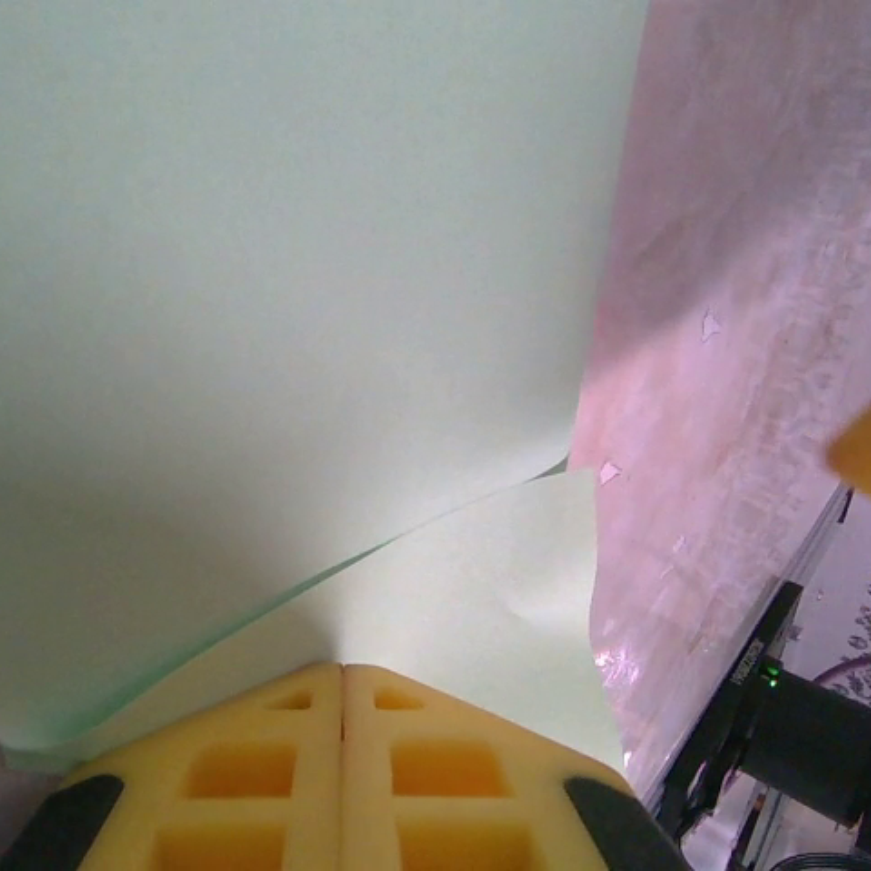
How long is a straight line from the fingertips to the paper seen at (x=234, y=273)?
5.9 cm

